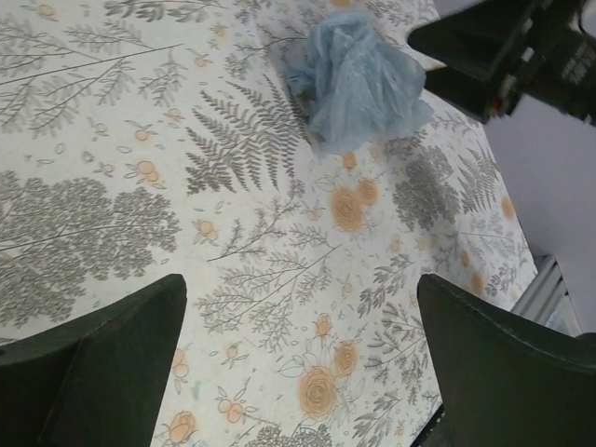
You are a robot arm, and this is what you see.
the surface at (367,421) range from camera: 36cm
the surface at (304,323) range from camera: 34cm
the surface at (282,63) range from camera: 39cm
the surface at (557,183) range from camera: 66cm
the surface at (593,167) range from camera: 61cm
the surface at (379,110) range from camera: 34cm
